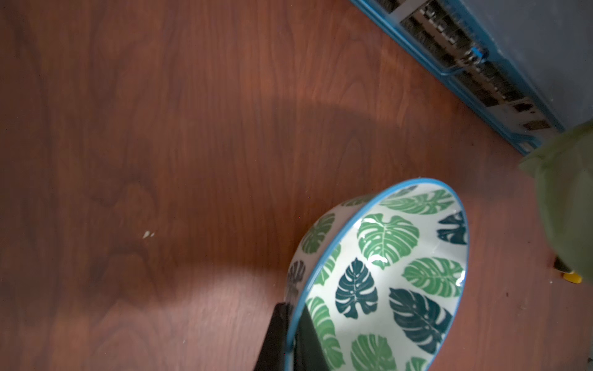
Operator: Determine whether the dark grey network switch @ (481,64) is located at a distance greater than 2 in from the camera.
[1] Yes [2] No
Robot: 1
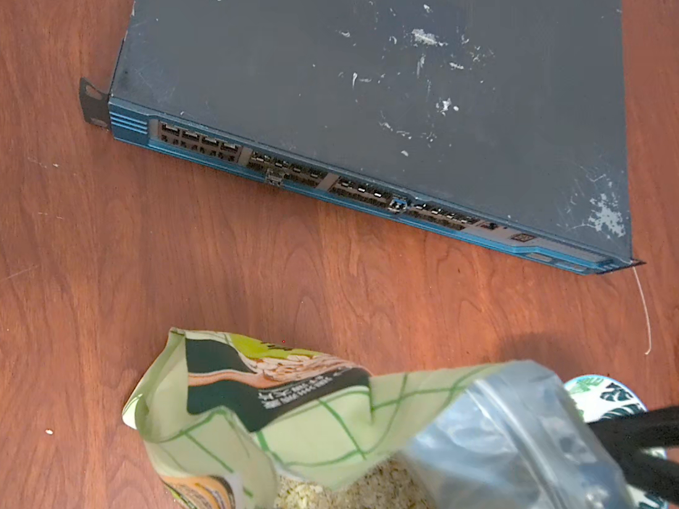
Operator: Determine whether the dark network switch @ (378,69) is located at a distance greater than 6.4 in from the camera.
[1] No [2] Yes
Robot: 2
